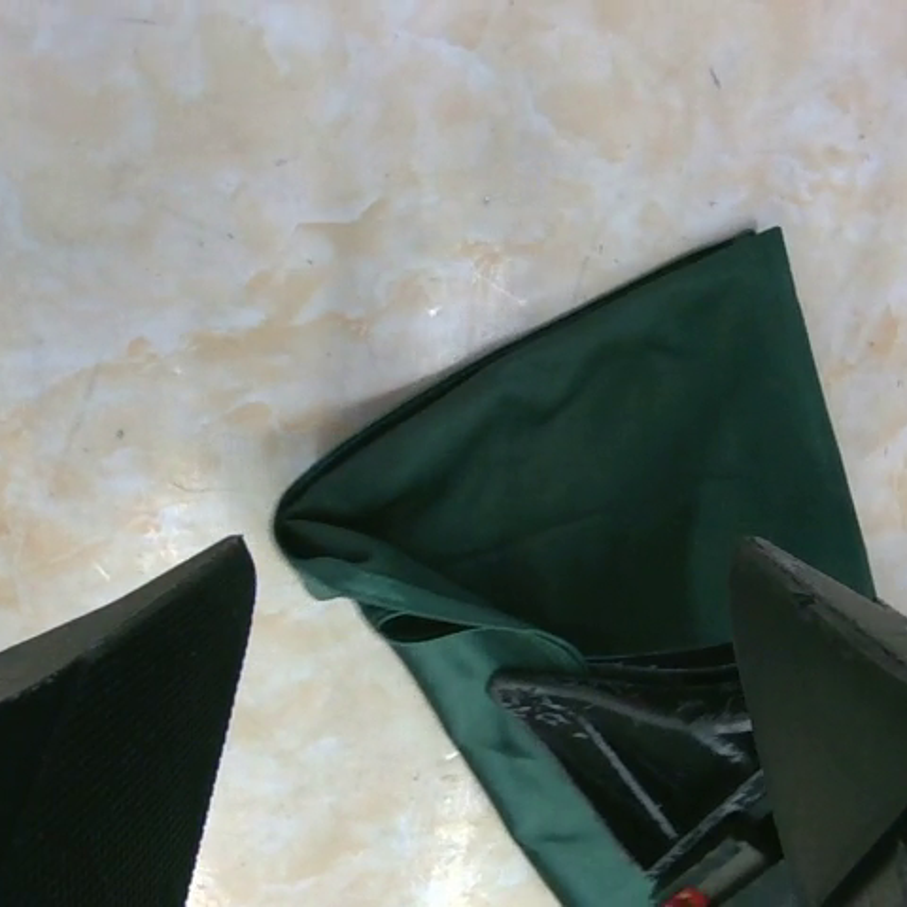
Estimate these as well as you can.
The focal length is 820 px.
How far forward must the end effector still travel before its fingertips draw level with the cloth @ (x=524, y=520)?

About 8.6 centimeters

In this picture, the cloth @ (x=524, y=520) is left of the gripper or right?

Right

